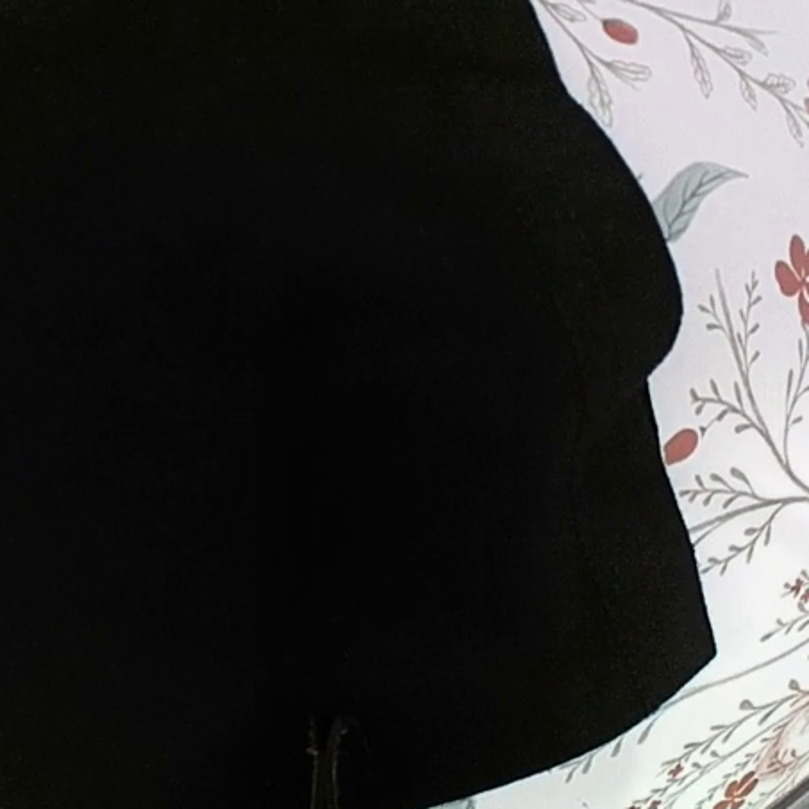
Robot, is the clothing located at <202, 349> under 30 mm from your finger tips?
no

